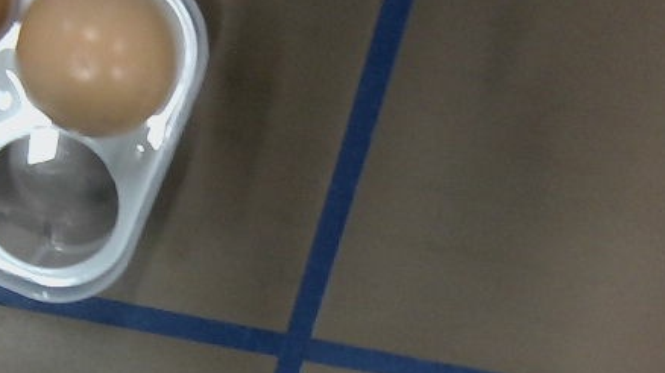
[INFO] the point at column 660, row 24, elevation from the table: 0.0 centimetres
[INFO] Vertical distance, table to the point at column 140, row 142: 3.2 centimetres
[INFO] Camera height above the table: 23.7 centimetres
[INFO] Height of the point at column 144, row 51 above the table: 6.1 centimetres
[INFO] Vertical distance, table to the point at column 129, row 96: 6.1 centimetres
